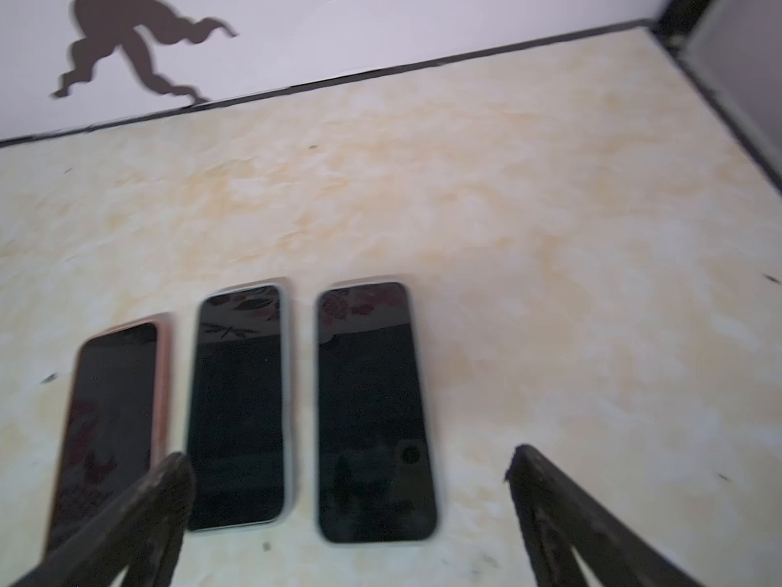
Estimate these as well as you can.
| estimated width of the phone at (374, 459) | 6.7 centimetres |
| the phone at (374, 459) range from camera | 19.6 centimetres |
